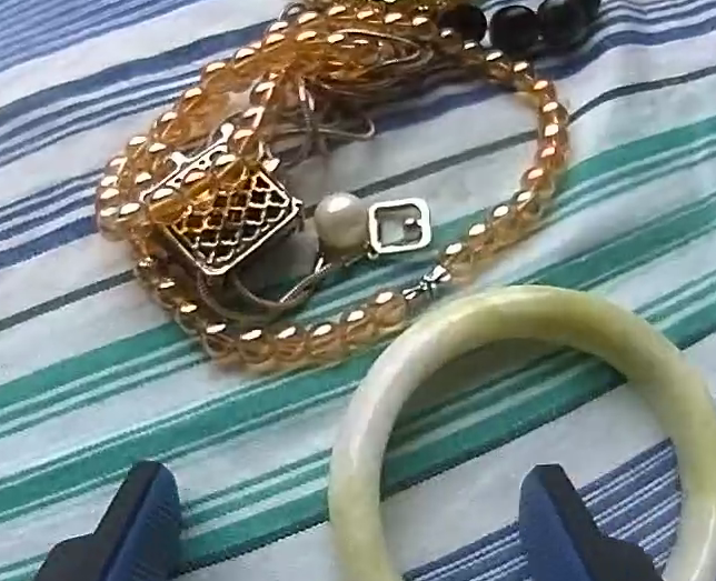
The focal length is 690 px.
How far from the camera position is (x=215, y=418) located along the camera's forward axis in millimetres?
127

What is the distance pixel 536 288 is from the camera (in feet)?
0.424

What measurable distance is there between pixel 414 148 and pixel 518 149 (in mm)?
24

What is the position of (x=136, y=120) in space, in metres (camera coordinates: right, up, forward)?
(-0.053, 0.041, 0.155)

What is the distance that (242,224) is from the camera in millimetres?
130

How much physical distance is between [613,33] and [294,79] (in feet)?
0.297

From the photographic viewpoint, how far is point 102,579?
0.264ft

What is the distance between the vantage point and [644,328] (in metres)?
0.126

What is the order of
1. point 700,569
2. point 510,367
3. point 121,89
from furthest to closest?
point 121,89, point 510,367, point 700,569

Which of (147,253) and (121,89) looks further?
(121,89)

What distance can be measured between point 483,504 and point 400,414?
23 millimetres

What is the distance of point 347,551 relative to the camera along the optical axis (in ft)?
0.357

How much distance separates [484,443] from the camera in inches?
4.98

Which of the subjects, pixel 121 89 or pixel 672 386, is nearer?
pixel 672 386

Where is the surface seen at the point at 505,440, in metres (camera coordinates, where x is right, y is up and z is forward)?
(0.028, -0.029, 0.127)

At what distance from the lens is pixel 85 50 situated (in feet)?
0.536

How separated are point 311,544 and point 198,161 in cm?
7.7

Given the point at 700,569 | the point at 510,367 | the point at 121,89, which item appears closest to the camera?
the point at 700,569

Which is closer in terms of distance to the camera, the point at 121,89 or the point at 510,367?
the point at 510,367

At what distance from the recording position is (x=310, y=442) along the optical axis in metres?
0.126

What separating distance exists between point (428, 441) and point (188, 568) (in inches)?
1.99

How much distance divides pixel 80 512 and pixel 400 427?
64mm

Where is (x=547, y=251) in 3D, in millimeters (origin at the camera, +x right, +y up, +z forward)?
(40, 8, 143)
